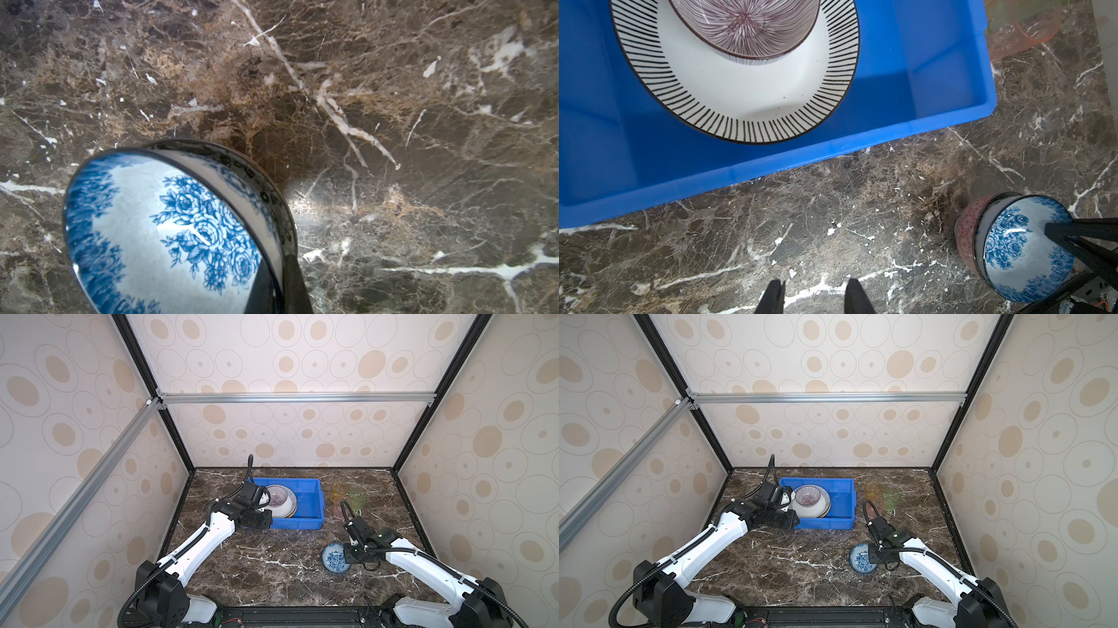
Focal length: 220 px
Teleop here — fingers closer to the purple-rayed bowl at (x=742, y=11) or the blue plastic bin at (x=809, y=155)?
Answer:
The blue plastic bin.
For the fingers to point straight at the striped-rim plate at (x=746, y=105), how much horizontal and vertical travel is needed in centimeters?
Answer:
Left 6.2 centimeters, up 4.0 centimeters.
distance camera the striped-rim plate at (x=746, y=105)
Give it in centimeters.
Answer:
About 21.5 centimeters.
